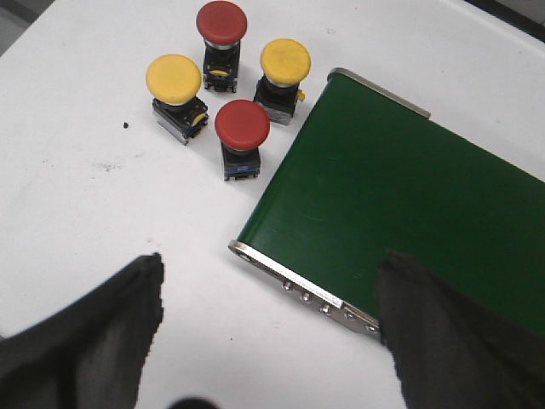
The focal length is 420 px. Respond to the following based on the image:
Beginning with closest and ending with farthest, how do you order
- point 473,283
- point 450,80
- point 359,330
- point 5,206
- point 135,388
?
1. point 135,388
2. point 473,283
3. point 359,330
4. point 5,206
5. point 450,80

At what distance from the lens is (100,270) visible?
321 millimetres

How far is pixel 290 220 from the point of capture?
0.278 m

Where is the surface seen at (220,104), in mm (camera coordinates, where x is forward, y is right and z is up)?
(376, -47, 73)

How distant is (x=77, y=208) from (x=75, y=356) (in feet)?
0.958

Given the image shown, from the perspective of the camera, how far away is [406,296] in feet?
0.327

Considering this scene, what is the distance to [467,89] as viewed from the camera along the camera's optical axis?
41.2 cm

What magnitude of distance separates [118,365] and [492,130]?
0.405 meters

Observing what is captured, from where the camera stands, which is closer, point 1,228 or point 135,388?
point 135,388

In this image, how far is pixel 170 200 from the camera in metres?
0.344

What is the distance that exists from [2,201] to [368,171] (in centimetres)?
28.2

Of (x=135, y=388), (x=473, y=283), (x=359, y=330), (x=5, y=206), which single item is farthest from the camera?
(x=5, y=206)

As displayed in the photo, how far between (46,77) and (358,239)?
297mm

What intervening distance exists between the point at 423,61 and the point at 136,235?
31.5 cm

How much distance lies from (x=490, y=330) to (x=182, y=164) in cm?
30.4

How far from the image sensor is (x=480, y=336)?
0.245 feet

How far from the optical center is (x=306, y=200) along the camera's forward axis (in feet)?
0.930

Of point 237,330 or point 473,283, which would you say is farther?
point 237,330

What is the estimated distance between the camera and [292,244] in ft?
0.895

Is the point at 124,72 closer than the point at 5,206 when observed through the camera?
No

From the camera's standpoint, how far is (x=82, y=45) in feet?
1.244

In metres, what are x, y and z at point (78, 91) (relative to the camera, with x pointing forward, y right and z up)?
(0.365, -0.169, 0.081)

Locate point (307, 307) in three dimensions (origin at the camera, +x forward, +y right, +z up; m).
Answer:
(0.331, 0.027, -0.096)
